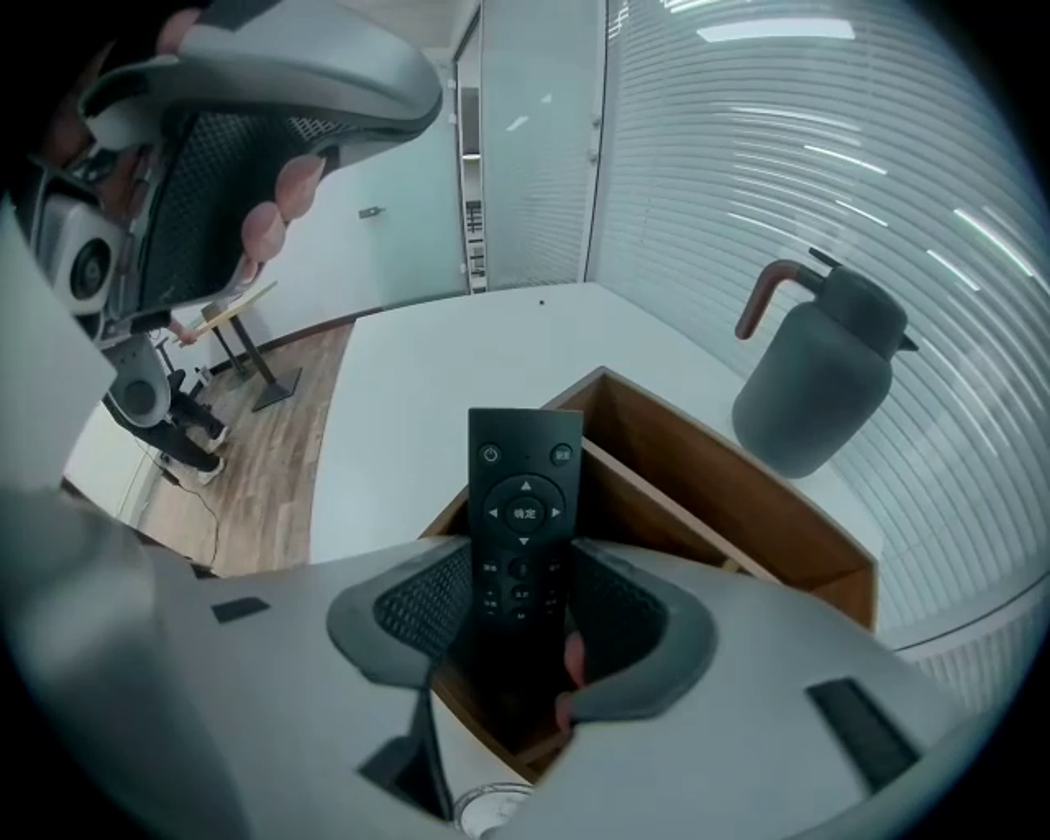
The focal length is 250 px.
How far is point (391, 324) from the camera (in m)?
0.448
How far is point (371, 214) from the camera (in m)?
1.691
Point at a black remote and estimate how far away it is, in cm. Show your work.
Location: (527, 453)
Edge pixels: (469, 522), (574, 524)
Apparent size = √((574 - 469)² + (524 - 522)²) = 105 px
Actual size ≈ 4.5 cm
Distance from the camera = focal length × actual size / apparent size = 250 × 4.5 / 105 = 10.7 cm
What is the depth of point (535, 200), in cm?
77.1
